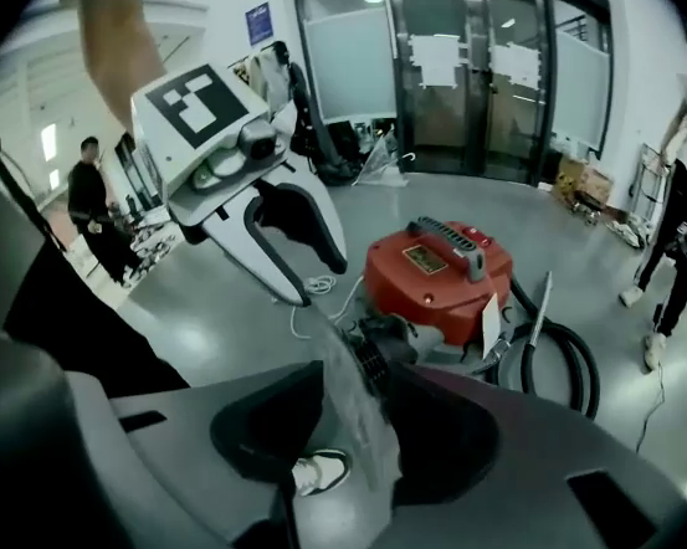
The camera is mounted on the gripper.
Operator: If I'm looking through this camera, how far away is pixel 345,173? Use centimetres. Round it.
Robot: About 184 centimetres
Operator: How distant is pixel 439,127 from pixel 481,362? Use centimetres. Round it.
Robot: About 225 centimetres
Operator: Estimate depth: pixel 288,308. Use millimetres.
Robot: About 826 millimetres
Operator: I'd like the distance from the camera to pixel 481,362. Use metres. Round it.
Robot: About 0.22 metres
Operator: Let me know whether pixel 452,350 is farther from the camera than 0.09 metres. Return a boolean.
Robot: True
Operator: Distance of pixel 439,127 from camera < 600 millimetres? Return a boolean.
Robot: False
